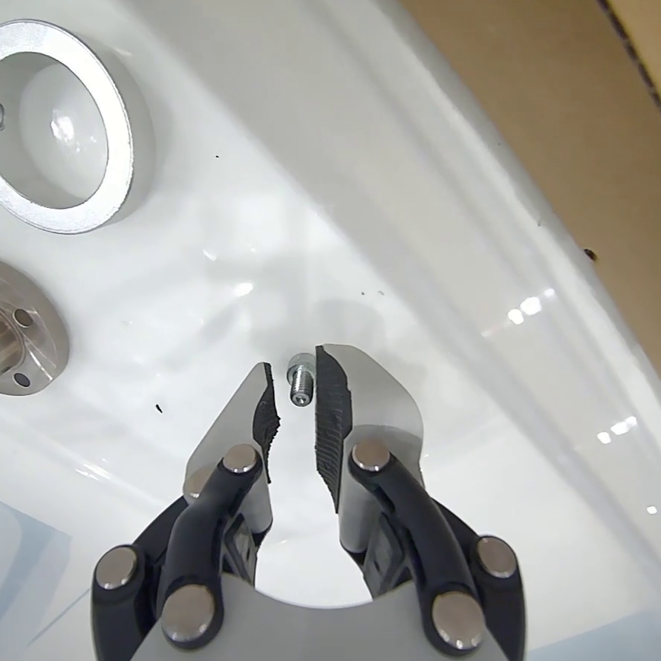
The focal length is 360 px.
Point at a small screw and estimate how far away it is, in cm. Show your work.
Location: (299, 388)
Edges: (300, 353), (300, 406)
Size in the image = 406 - 353 = 53 px
True size: about 2.1 cm
Distance = focal length * true size / size in the image = 360 * 2.1 / 53 = 14.3 cm
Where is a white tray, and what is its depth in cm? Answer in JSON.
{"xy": [539, 378], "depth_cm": 13.6}
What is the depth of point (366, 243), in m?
0.11
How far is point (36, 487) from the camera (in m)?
0.19
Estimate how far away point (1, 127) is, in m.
0.09
